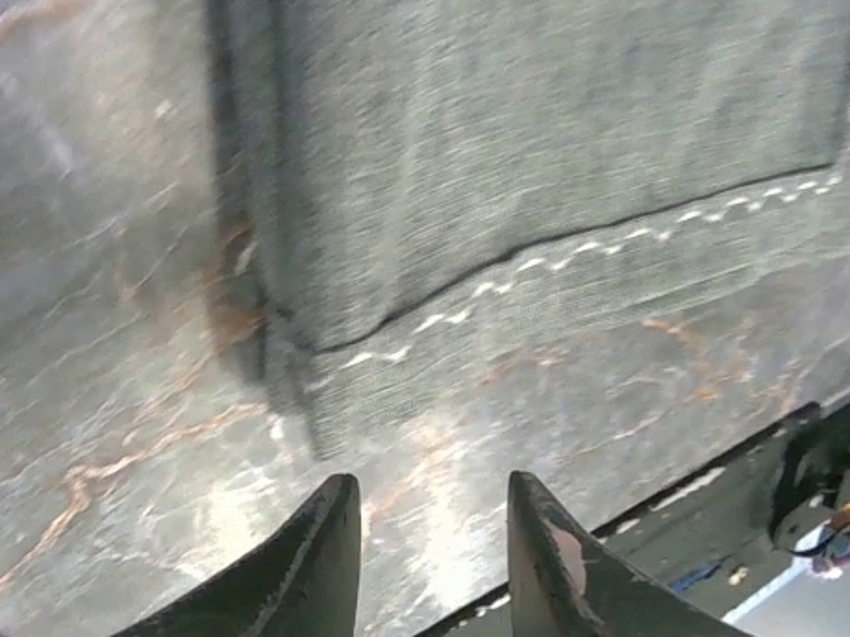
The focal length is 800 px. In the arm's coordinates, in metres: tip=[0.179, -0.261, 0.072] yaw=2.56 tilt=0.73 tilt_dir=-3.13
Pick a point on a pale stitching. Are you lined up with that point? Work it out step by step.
Pale stitching: pixel (784, 193)
Going straight down, the gripper lands at: (297, 384)
Offset right in the picture ~ 0.191 m
Offset up in the picture ~ 0.014 m
Picture right, in the arm's axes = (cos(yaw), sin(yaw)) = (cos(2.56), sin(2.56)) = (-0.836, 0.549)
Picture up, in the arm's axes = (-sin(yaw), cos(yaw)) = (-0.549, -0.836)
Move = offset right * picture right + offset up * picture up = 0.191 * (-0.836, 0.549) + 0.014 * (-0.549, -0.836) = (-0.167, 0.093) m
New position = tip + move = (0.179, -0.261) + (-0.167, 0.093) = (0.012, -0.168) m
Length of the move = sqrt((-0.167)**2 + 0.093**2) = 0.191 m
Lined up (within 0.02 m)? 0.191 >= 0.02, so no
